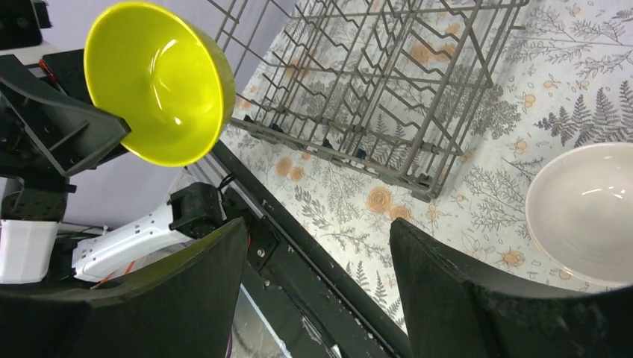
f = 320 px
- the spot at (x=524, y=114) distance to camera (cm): 38.8
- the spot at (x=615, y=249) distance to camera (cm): 28.7
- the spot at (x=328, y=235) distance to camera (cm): 51.2
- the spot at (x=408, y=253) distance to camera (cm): 11.6
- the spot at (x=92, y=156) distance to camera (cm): 25.4
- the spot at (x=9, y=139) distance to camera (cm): 30.5
